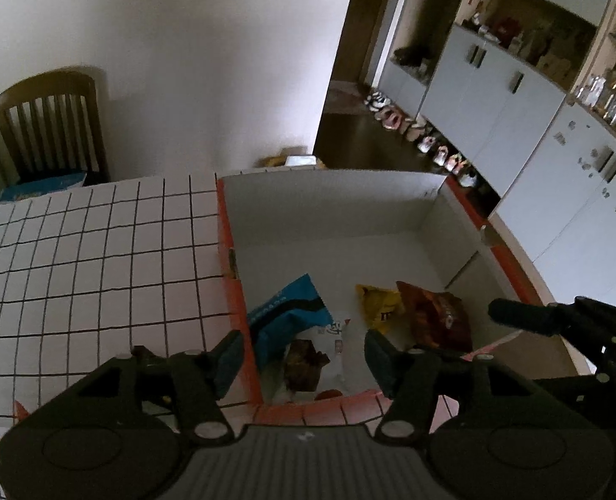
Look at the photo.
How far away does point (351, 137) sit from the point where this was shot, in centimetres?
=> Roughly 208.4 cm.
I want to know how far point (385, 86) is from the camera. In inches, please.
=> Roughly 98.1 in.
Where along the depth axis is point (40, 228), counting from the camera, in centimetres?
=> Roughly 32.3 cm.
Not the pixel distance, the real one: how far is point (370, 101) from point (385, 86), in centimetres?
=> Roughly 28.7 cm.
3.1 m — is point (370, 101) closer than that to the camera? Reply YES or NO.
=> YES.
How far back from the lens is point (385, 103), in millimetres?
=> Roughly 2368 mm.
